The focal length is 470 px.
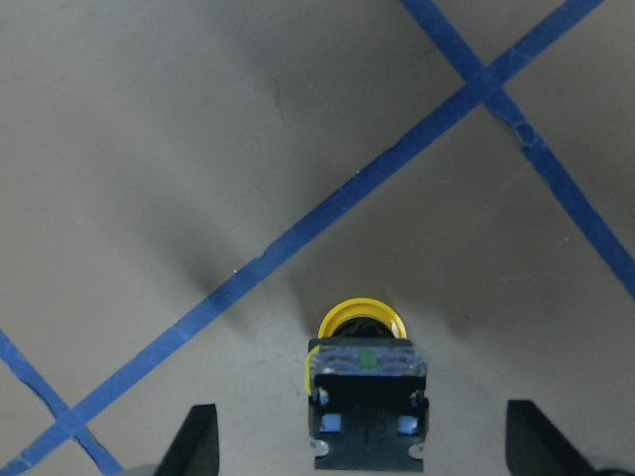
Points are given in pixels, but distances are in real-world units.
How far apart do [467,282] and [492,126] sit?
6.7 centimetres

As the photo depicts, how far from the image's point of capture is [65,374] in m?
0.220

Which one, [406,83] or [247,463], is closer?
[406,83]

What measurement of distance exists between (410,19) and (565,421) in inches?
7.41

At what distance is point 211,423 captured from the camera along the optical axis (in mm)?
138

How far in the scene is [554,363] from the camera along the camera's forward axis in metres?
0.208

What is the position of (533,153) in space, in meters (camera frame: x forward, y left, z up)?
(0.199, -0.091, 0.036)

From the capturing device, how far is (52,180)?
0.691 feet

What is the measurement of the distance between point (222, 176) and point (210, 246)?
0.102 ft

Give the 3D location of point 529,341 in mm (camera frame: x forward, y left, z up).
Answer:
(207, -94, -46)

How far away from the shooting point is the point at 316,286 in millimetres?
210

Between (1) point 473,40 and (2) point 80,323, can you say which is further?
(2) point 80,323

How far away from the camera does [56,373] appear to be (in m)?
0.221

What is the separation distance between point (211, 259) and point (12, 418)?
0.409 feet

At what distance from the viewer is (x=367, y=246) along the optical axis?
20.6cm

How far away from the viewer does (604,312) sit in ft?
0.670

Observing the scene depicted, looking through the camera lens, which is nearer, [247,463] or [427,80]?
[427,80]

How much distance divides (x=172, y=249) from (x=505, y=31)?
0.553 feet

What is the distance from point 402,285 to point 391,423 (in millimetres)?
79

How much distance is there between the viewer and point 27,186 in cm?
21.2

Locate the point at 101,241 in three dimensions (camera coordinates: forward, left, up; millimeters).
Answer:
(213, 97, -1)
